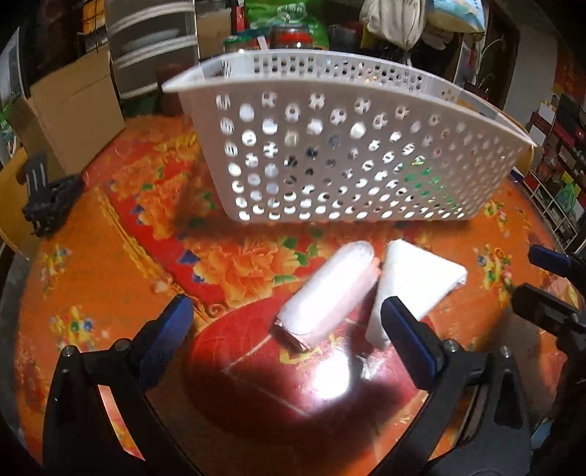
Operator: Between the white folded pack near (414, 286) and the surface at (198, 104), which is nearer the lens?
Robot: The surface at (198, 104)
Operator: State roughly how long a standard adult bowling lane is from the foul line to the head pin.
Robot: It is about 18 metres, or 60 feet, long.
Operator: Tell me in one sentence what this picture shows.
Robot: Dark gripper fingers reach toward two small pale packs lying in front of a white perforated basket on a table with a flowery cover.
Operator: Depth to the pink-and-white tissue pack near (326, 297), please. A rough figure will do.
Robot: Roughly 12 cm
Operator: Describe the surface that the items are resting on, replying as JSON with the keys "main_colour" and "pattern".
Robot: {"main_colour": "orange", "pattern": "floral"}
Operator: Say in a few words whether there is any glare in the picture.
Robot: Yes, a bright reflection near the bottom.
